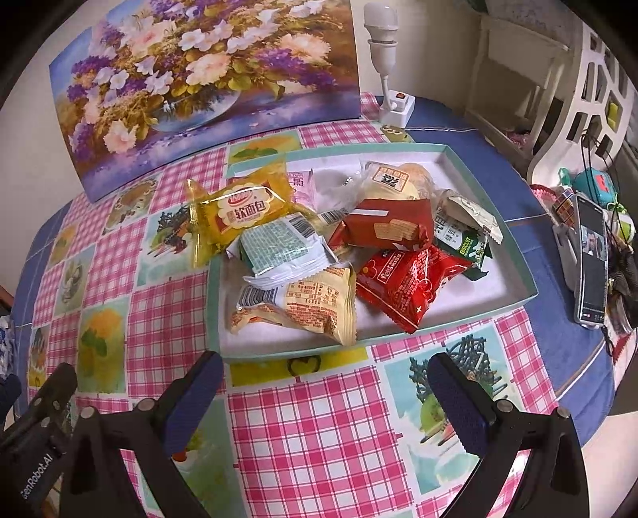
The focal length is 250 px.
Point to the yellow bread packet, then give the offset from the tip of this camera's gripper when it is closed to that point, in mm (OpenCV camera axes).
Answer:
[239,211], offset (-65, -90, 47)

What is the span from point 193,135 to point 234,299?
32.1cm

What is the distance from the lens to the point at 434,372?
0.091 m

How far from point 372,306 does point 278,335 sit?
8.0 cm

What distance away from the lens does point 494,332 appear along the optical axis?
0.181 m

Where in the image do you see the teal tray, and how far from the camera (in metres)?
[487, 203], 0.221 metres

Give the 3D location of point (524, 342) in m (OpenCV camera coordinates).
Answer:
(0.195, 0.059, 0.173)

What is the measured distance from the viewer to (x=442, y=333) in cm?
18.6

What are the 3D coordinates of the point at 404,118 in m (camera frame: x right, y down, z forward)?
(0.136, -0.270, 0.328)

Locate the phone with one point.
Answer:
(592, 263)

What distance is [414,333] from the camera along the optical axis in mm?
161

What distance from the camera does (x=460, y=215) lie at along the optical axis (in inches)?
7.36

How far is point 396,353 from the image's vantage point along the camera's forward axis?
0.183 meters

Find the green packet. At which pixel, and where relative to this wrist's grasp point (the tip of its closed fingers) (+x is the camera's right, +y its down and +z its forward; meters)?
(471, 243), offset (0.134, -0.070, 0.063)

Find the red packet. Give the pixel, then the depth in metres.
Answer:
(407, 279), 0.166 metres

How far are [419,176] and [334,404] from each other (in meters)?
0.214

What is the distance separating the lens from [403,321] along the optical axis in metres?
0.161

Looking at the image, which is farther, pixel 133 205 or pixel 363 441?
pixel 133 205

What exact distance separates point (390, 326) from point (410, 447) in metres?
0.099

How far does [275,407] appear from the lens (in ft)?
0.546

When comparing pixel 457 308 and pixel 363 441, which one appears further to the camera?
pixel 457 308

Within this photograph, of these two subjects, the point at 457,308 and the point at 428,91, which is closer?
the point at 457,308
